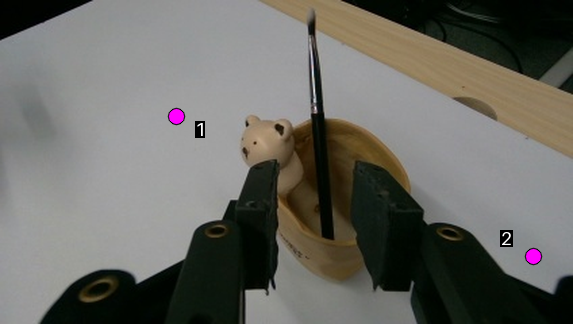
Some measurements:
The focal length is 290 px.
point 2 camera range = 18.9 centimeters
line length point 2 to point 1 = 31.4 centimeters
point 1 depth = 30.1 centimeters
